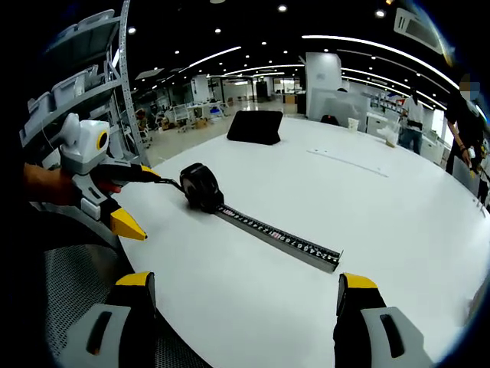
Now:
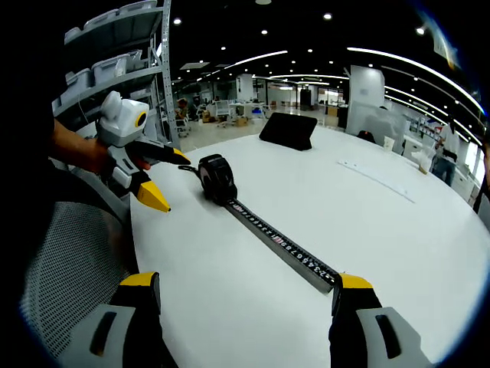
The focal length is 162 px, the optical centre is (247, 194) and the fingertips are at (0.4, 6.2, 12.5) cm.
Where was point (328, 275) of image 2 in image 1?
[330, 256]
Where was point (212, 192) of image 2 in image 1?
[199, 202]
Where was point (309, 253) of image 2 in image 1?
[307, 241]
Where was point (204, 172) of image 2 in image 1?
[188, 183]
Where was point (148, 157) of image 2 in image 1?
[116, 179]
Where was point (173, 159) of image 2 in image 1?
[143, 177]
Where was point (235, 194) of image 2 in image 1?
[222, 199]
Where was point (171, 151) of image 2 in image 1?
[139, 169]
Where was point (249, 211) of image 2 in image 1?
[240, 213]
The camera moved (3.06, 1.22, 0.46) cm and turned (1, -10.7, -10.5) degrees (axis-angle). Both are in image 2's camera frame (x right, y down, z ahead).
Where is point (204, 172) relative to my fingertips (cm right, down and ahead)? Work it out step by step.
Match in image 1: (188, 183)
Lens distortion: too large to triangulate
Depth by eye ~ 29.9 cm
Right of the camera ~ -8.1 cm
Down from the camera ~ -4.2 cm
Offset = (right, down, depth) - fingertips = (-8.1, -4.2, 29.9) - (0.4, 6.2, 12.5) = (-8.5, -10.4, 17.4) cm
Between the fingers? no
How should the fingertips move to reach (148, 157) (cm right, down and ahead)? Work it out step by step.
Match in image 1: (116, 179)
Lens distortion: too large to triangulate
Depth by eye ~ 25.6 cm
Right of the camera ~ -18.4 cm
Down from the camera ~ -6.8 cm
Offset = (right, down, depth) - fingertips = (-18.4, -6.8, 25.6) - (0.4, 6.2, 12.5) = (-18.8, -13.0, 13.1) cm
Between the fingers? no
